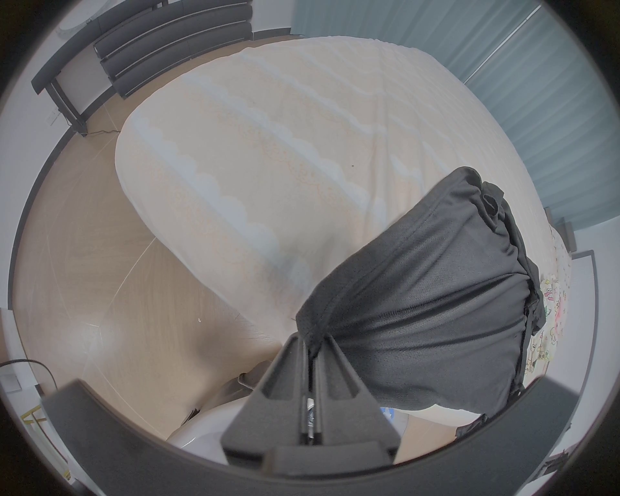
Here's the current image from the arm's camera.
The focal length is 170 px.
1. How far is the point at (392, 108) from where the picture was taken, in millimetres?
168 mm
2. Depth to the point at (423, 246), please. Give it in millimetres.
131 mm
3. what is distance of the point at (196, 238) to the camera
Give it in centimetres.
10.3 cm
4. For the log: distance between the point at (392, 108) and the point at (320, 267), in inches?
9.1 in
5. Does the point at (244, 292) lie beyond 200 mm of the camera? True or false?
False
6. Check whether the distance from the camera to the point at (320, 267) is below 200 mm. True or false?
True
